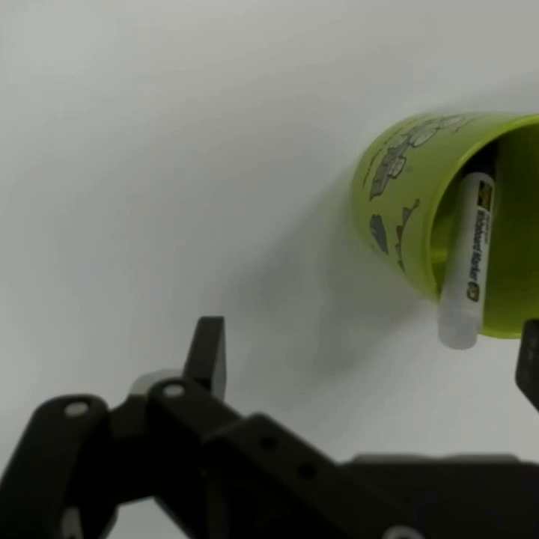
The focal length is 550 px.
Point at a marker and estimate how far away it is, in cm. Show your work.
Pixel: (471, 250)
Endpoints: (452, 243), (489, 248)
Span in the image = sqrt((489 - 452)^2 + (248 - 243)^2) = 37 px
Real span ≈ 1.4 cm
Depth = focal length * real span / span in the image = 550 * 1.4 / 37 = 20.8 cm
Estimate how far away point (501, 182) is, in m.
0.273
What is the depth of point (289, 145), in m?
0.284
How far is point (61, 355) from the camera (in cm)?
29.7
